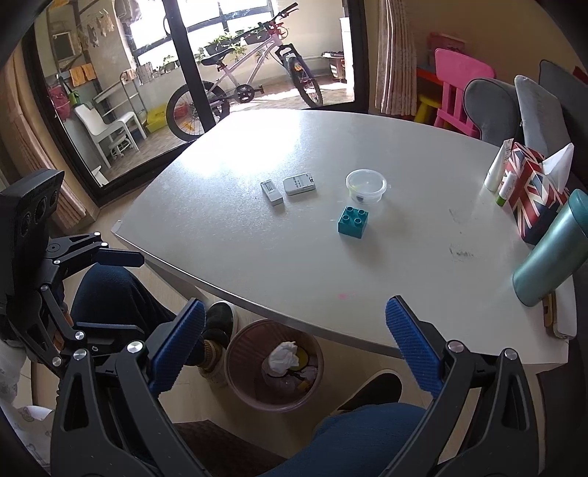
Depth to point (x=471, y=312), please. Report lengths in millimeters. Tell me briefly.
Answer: The camera is separated from point (x=471, y=312) by 191 millimeters.
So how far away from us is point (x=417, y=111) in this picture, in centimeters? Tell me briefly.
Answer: From the lens, point (x=417, y=111) is about 115.0 centimeters away.
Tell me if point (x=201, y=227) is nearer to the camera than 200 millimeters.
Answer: No
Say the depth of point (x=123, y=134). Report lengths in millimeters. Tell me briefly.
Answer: In camera coordinates, point (x=123, y=134) has a depth of 1898 millimeters.
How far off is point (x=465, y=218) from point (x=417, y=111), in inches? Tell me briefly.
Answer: Between point (x=417, y=111) and point (x=465, y=218), the distance is 51.6 inches.
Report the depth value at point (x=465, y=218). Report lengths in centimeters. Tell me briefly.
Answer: In camera coordinates, point (x=465, y=218) has a depth of 27.1 centimeters.
